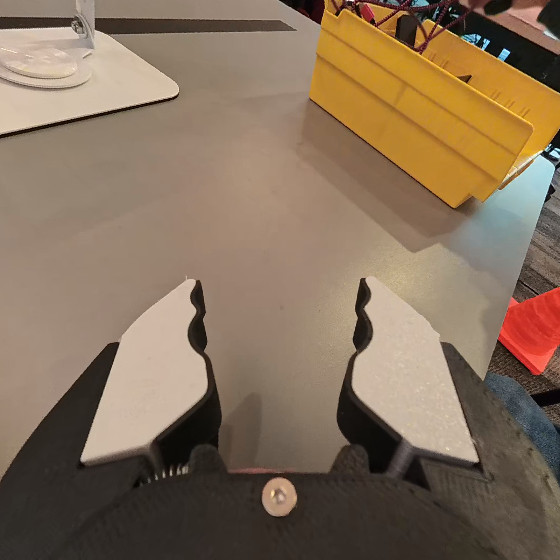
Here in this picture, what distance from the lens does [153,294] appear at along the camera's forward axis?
0.186m

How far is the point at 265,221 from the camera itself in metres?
0.256

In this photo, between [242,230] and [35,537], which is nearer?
[35,537]

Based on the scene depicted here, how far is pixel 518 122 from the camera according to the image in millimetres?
272

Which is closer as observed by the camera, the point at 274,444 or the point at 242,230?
the point at 274,444

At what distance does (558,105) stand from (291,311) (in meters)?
0.476

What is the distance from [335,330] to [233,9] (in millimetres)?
696

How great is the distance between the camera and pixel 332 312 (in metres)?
0.215

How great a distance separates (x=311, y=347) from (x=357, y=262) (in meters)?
0.100

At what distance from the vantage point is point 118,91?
31.1cm

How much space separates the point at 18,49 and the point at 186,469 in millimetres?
419

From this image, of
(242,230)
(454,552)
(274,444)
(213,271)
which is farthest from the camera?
(242,230)

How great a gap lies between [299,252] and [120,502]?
0.211 m

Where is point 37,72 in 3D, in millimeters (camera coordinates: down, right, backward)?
(-191, -225, -279)

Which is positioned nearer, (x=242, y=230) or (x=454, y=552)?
(x=454, y=552)

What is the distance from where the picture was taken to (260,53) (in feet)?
1.616

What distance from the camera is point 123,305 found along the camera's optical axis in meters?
0.177

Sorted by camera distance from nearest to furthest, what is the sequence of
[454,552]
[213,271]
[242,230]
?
[454,552] → [213,271] → [242,230]

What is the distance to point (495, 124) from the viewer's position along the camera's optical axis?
11.22 inches

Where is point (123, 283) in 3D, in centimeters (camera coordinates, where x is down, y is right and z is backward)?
(0.3, -10.3, -18.6)

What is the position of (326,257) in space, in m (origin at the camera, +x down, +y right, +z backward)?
(-0.019, 0.041, -0.248)

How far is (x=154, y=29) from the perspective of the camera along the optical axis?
0.439 metres

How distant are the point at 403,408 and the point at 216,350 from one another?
0.425 ft
